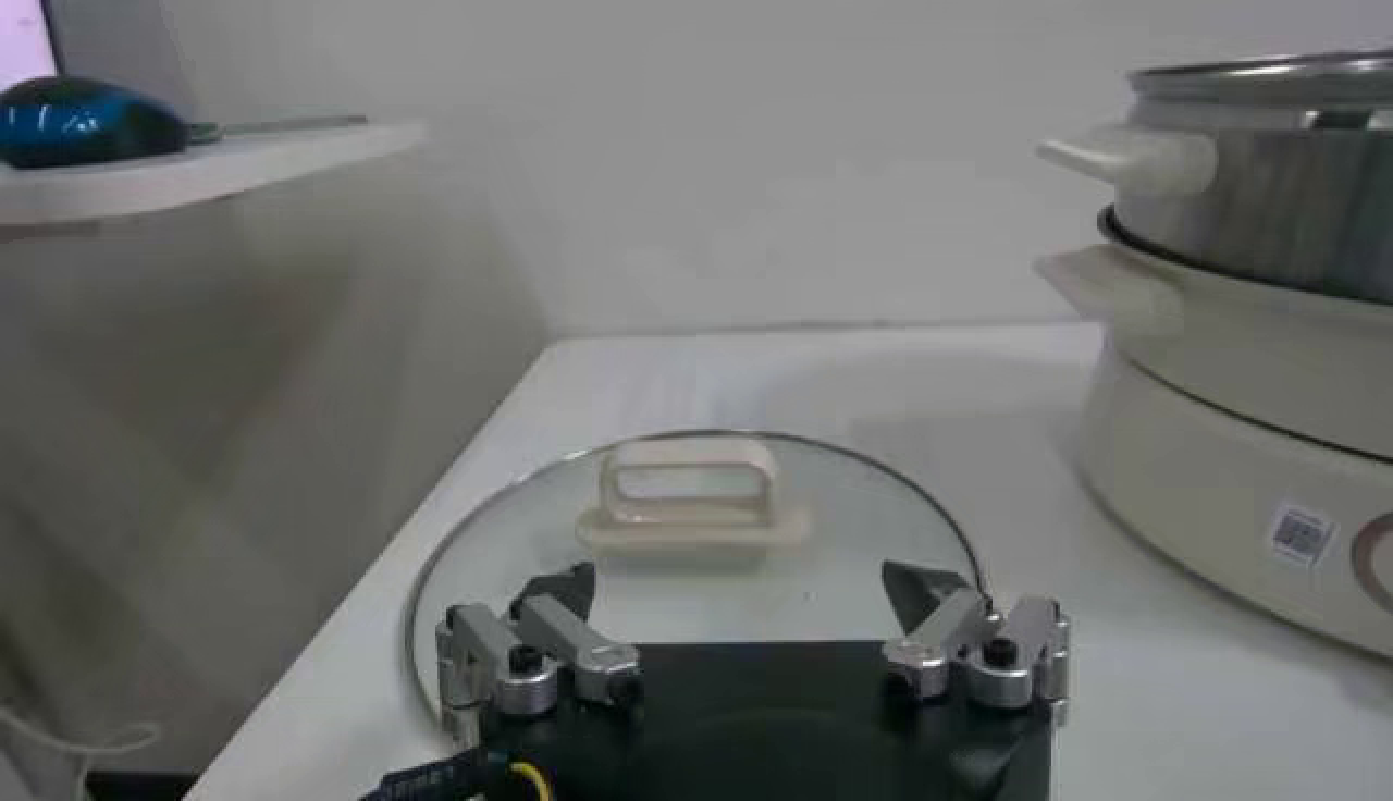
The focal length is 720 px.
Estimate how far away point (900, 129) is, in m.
0.603
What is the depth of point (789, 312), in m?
0.677
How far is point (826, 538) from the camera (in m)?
0.382
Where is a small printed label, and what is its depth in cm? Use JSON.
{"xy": [1302, 530], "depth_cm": 28.0}
